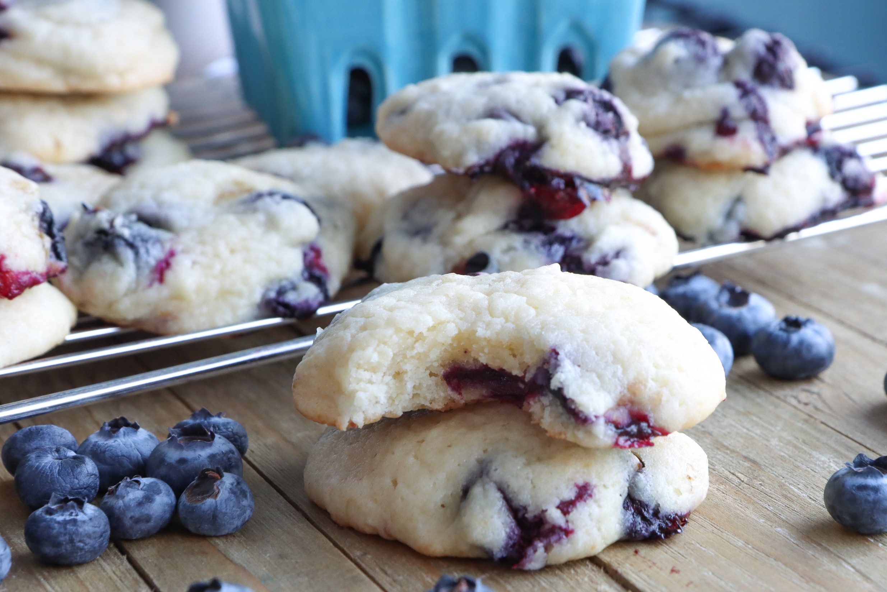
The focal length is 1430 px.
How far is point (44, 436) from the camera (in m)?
0.246
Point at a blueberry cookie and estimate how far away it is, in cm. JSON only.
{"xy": [516, 358], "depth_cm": 22.5}
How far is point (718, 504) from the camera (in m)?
0.238
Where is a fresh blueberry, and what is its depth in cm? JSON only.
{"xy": [191, 456], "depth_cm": 23.7}
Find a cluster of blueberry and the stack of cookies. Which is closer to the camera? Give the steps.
Cluster of blueberry: at (750, 327), depth ≈ 29.4 cm
Stack of cookies: at (509, 414), depth ≈ 23.3 cm
Depths: 23.3 < 29.4
Closer: stack of cookies
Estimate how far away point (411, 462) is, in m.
0.229
